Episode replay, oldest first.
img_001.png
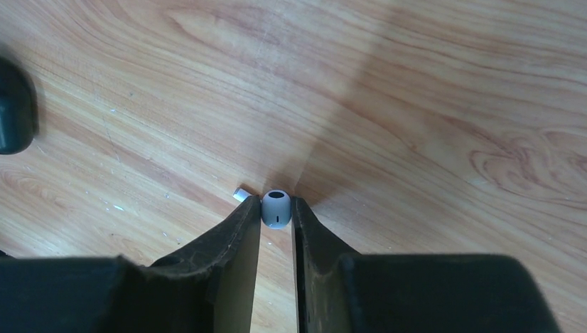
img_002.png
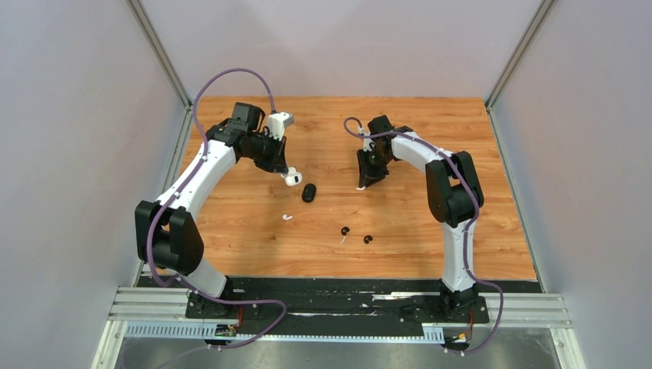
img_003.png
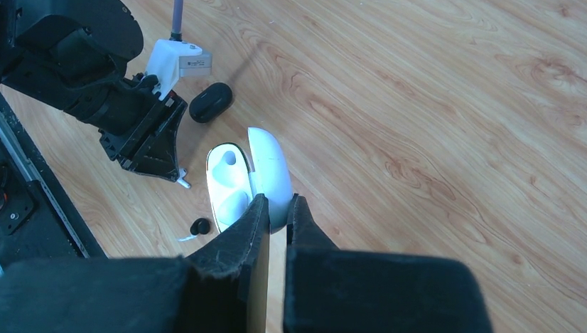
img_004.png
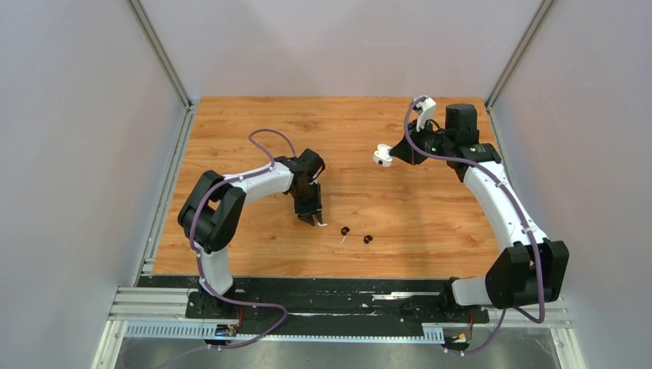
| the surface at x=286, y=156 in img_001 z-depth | 0.14 m |
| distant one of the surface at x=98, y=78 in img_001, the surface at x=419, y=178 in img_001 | the surface at x=98, y=78 in img_001 |
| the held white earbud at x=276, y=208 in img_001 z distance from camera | 0.14 m |
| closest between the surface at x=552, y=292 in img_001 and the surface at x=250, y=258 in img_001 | the surface at x=250, y=258 in img_001 |
